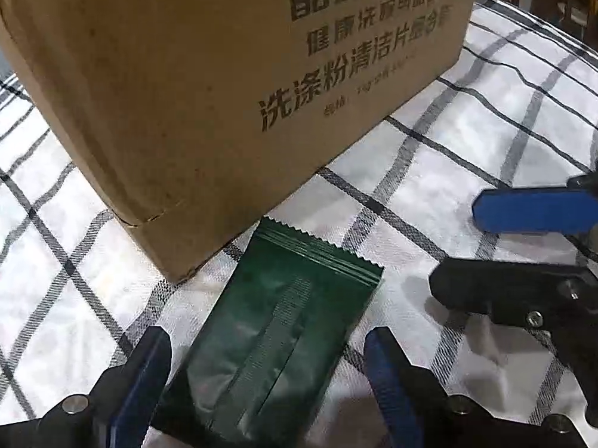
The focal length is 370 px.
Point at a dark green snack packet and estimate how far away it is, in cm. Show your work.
Location: (272, 353)
Opposite edges: (208, 316), (330, 381)
Apparent size = sqrt((330 - 208)**2 + (381 - 316)**2) = 138 px
True size ~ 4.8 cm
Distance from the camera = focal length * true size / apparent size = 370 * 4.8 / 138 = 12.9 cm
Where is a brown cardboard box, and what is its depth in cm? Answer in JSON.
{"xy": [224, 37], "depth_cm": 8.0}
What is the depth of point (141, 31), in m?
0.064
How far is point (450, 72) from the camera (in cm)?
20.6
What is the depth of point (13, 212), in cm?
18.1
